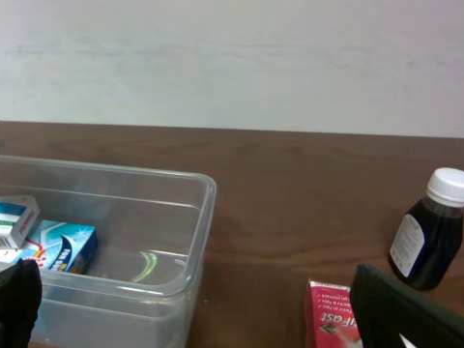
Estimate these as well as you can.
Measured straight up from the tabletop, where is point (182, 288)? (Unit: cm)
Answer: 8.9 cm
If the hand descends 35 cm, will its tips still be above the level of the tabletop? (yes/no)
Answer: no
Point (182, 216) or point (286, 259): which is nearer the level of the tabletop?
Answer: point (286, 259)
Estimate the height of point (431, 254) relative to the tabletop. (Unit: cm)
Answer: 4.6 cm
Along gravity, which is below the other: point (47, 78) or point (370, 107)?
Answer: point (370, 107)
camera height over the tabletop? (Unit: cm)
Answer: 25.0 cm
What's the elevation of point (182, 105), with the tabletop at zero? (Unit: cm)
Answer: 4.7 cm
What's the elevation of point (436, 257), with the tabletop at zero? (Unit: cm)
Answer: 4.5 cm
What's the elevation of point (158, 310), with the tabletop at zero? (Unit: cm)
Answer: 8.0 cm
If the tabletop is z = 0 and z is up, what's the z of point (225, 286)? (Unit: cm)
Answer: 0.0 cm
